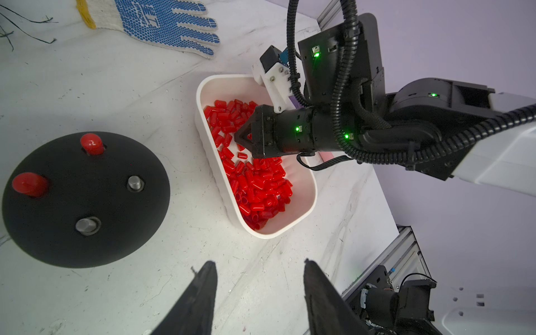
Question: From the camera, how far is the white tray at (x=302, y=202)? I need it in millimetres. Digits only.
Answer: 341

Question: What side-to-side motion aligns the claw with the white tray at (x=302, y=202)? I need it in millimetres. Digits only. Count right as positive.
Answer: 71

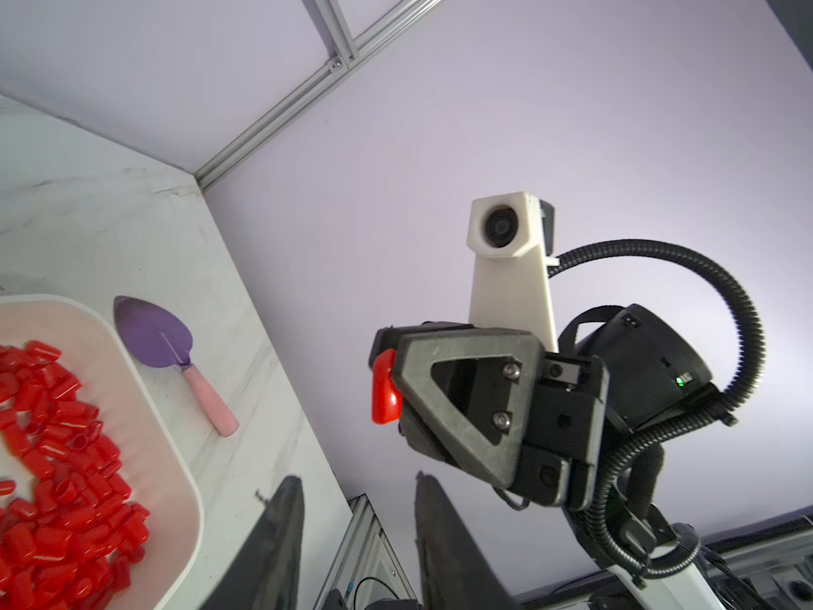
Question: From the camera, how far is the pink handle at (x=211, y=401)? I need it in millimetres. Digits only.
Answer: 440

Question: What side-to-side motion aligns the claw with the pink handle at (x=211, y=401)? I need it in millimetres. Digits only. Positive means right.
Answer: -197

